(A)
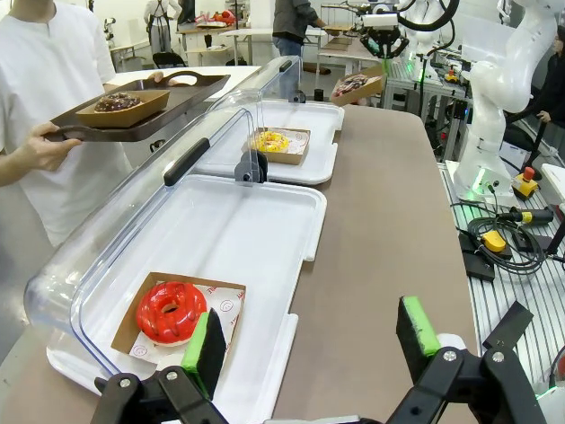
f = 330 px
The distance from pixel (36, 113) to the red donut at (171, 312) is 49.6 cm.
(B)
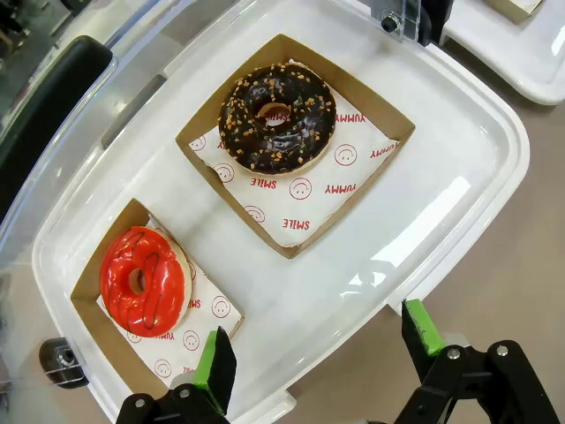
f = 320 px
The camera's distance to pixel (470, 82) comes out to 21.1 cm.
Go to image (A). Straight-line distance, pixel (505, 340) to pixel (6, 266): 255.0 cm.
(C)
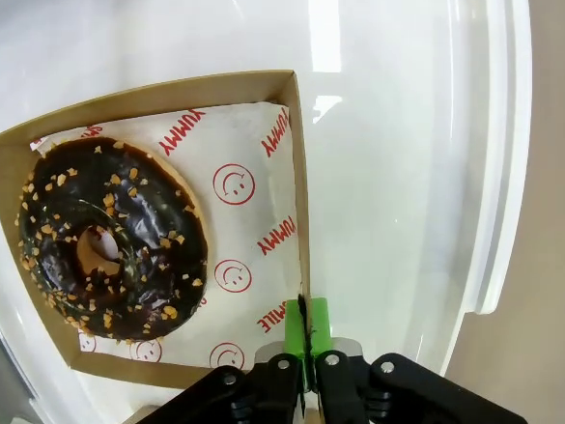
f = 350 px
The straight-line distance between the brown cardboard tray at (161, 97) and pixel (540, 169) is 17.4 cm.
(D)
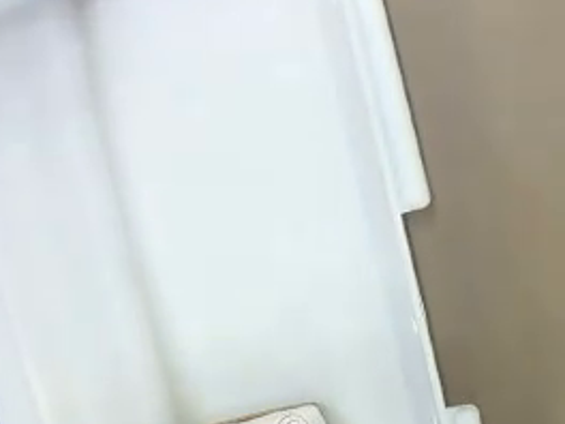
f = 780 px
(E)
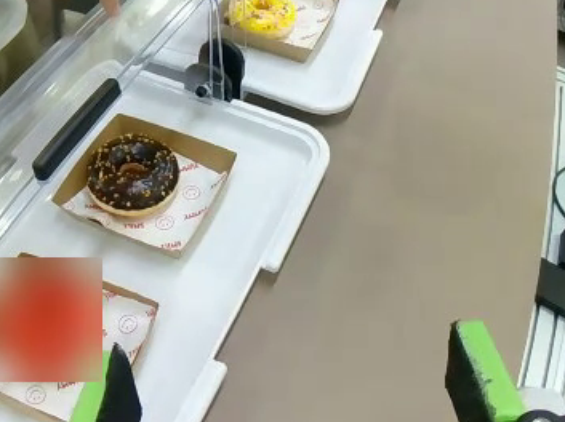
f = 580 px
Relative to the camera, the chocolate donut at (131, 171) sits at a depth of 55.8 cm.
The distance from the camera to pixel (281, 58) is 70.3 cm.
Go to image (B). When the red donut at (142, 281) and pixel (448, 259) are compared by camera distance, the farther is the red donut at (142, 281).
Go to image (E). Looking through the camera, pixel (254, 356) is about 49.7 cm away.
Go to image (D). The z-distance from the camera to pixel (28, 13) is 41.8 cm.
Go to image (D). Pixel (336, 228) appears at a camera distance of 38.7 cm.
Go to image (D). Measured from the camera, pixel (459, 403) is 38.3 cm away.
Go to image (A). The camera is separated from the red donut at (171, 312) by 38.1 cm.
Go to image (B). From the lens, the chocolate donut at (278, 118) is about 25.7 cm away.
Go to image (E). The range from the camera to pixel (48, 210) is 55.3 cm.
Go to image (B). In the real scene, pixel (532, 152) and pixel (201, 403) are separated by 30.0 cm, point to point.
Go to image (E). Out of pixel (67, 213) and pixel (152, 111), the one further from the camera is pixel (152, 111).
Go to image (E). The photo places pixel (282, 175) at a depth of 60.3 cm.
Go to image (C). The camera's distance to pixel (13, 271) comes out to 17.1 cm.
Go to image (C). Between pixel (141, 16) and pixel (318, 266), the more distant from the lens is pixel (318, 266).
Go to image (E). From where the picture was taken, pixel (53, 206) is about 55.5 cm away.
